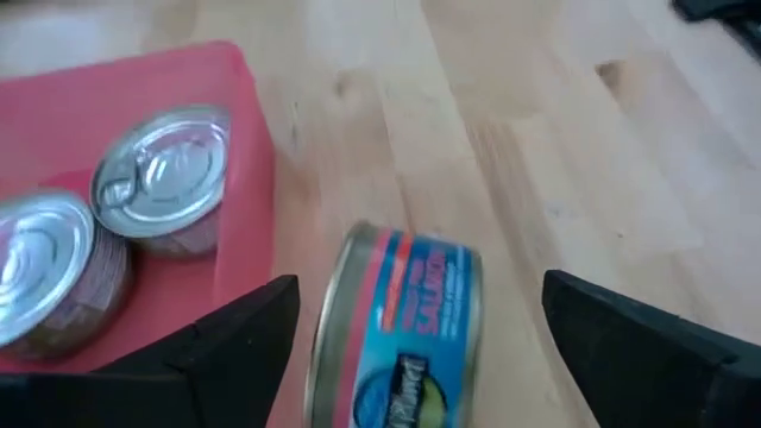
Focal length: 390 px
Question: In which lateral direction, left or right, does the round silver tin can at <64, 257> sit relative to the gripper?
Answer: Left

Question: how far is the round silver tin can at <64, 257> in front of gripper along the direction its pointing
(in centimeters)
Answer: 6.8 cm

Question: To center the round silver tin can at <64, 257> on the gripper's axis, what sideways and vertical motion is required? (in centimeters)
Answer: 16.3 cm to the left, then 2.5 cm down

